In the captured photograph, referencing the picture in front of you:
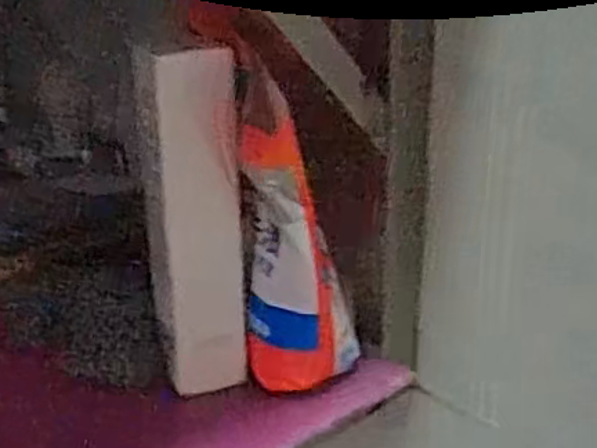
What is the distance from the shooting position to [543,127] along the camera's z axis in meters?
0.45

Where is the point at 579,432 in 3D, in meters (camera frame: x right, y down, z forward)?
(0.158, 0.117, 0.479)

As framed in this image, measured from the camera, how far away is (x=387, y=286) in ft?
1.69

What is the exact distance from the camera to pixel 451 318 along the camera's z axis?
1.737 ft

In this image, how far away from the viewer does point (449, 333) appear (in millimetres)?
533

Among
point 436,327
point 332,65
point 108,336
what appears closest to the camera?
point 332,65

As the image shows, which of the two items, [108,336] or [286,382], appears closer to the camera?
[286,382]

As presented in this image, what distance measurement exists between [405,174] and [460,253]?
5.9 centimetres

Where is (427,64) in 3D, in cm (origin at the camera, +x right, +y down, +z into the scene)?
(7.3, -9.1, 48.2)

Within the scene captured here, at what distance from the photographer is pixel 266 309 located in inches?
18.51

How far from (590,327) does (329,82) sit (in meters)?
0.19

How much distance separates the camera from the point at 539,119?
449 mm

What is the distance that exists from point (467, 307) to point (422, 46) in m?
0.16

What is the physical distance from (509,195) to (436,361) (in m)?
0.13

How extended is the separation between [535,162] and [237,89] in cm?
16.4

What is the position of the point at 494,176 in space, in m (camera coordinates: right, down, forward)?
(0.109, -0.027, 0.475)

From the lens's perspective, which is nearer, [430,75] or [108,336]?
[430,75]

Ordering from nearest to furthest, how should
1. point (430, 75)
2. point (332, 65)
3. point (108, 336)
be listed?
1. point (332, 65)
2. point (430, 75)
3. point (108, 336)

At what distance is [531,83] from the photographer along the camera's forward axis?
0.45m

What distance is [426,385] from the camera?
55.3cm

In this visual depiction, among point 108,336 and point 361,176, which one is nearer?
point 361,176

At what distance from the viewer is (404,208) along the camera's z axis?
50.7cm

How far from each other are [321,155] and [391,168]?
0.180 feet
